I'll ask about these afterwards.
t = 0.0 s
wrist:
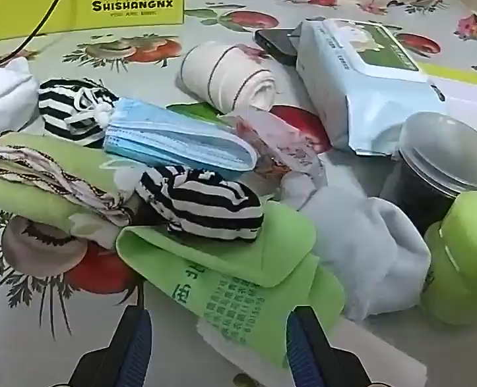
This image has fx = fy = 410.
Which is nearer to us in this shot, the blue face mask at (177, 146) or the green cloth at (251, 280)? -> green cloth
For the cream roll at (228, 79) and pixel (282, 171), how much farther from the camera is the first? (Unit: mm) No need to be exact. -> 73
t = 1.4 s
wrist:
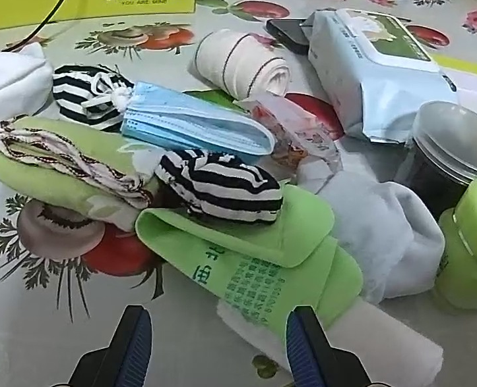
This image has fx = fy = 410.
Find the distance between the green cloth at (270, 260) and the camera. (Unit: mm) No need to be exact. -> 170
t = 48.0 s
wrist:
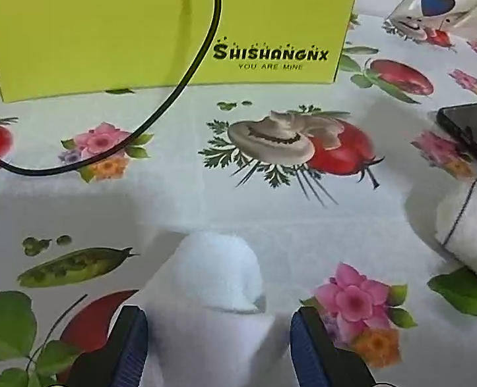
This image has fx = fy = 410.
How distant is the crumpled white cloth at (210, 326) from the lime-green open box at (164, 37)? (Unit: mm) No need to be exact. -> 216
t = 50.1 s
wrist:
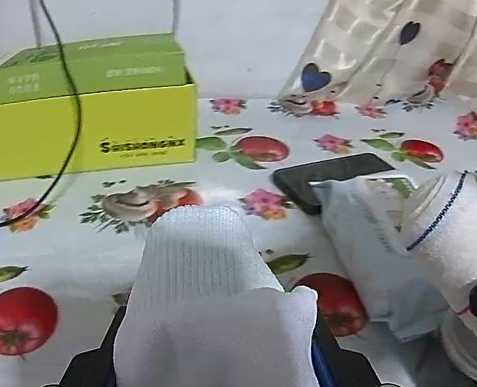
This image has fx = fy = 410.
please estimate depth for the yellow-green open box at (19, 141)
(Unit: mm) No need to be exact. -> 390
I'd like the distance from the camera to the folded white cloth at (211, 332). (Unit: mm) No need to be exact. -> 80
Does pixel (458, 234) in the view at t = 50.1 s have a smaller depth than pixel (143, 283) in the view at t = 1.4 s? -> yes
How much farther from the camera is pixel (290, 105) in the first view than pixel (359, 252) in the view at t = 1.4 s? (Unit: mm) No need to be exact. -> 155
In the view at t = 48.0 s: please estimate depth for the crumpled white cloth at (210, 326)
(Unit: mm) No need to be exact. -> 114
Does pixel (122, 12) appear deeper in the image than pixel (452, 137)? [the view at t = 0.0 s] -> yes
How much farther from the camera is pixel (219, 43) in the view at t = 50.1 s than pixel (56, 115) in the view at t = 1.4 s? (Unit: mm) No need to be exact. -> 289
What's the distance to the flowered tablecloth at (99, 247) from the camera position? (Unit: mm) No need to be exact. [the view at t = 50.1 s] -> 338
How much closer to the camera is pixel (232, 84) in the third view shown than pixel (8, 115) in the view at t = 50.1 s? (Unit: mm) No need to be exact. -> 61
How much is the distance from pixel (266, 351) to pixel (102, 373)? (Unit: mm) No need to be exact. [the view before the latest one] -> 53
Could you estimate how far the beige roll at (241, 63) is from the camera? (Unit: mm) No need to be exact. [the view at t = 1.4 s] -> 288
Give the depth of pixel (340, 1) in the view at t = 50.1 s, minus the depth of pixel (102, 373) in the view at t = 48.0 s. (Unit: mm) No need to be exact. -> 463
